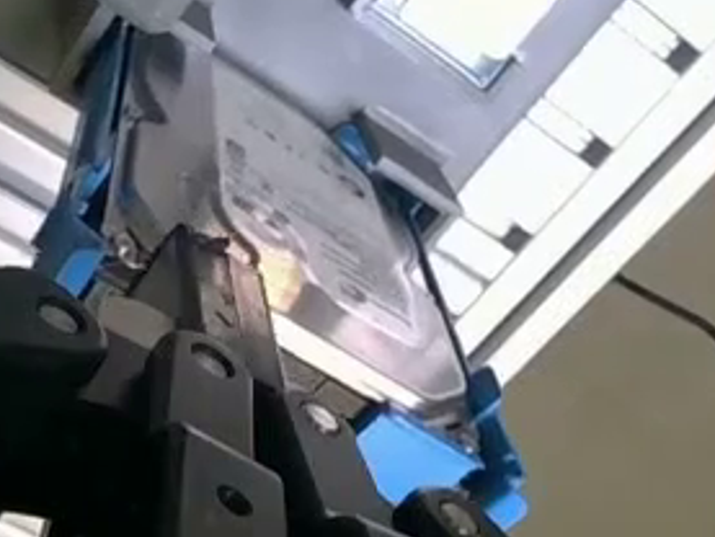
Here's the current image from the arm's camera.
In this image, the depth of the spot at pixel (x=372, y=156) is roughly 13 in.
The spot at pixel (x=179, y=507) and the spot at pixel (x=398, y=243) are 8 in apart.
Looking through the camera, the spot at pixel (x=499, y=197) is about 15 in away.
Seen from the camera, the spot at pixel (x=179, y=507) lies at a depth of 3 in.
